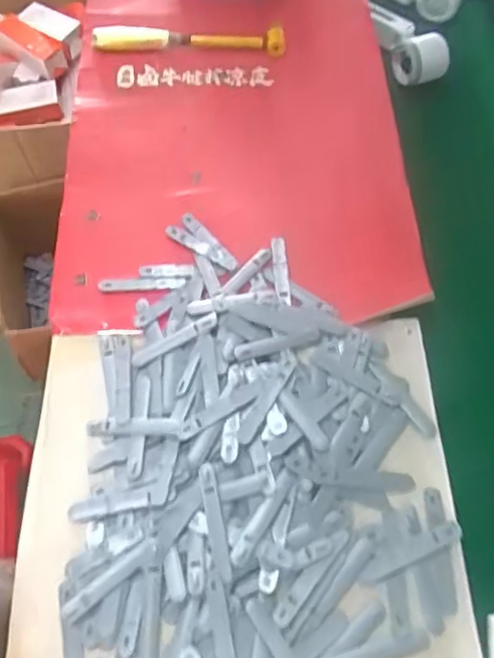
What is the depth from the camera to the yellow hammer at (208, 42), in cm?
83.6
